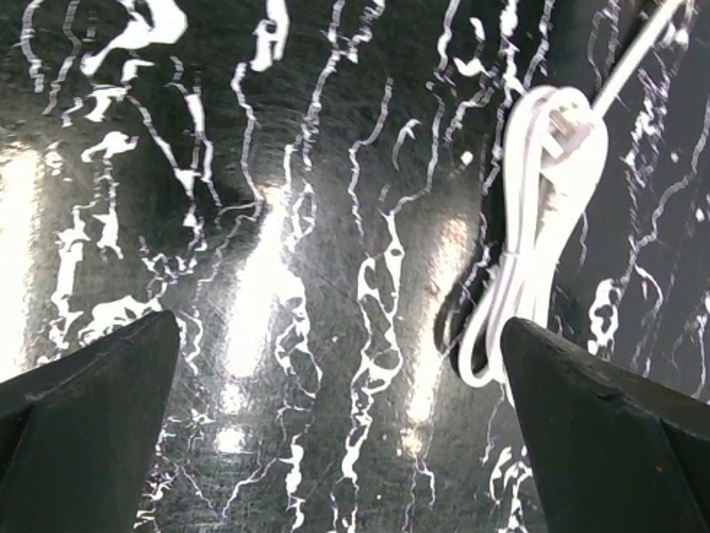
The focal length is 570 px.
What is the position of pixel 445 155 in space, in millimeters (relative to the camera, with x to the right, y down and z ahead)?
(49, -61, 308)

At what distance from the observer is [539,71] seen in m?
0.318

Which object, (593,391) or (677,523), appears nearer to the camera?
(677,523)

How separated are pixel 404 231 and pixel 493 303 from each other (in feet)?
0.217

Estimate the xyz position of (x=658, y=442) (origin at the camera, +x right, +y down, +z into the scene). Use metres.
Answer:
(0.042, 0.025, 0.079)

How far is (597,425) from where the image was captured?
0.097m

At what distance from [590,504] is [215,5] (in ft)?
0.803

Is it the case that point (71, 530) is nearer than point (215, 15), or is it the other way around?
point (71, 530)

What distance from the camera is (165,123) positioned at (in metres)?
0.255

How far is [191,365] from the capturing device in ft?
0.928

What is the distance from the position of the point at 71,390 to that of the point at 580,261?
1.067ft

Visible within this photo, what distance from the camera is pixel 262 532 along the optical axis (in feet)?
1.040

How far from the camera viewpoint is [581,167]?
298 mm

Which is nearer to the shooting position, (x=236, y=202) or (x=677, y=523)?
(x=677, y=523)

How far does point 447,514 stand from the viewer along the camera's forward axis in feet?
1.184

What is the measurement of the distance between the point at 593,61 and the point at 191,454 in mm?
315

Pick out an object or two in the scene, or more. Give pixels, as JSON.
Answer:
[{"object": "coiled white cable", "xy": [542, 231]}]

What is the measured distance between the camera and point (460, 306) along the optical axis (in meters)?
0.332
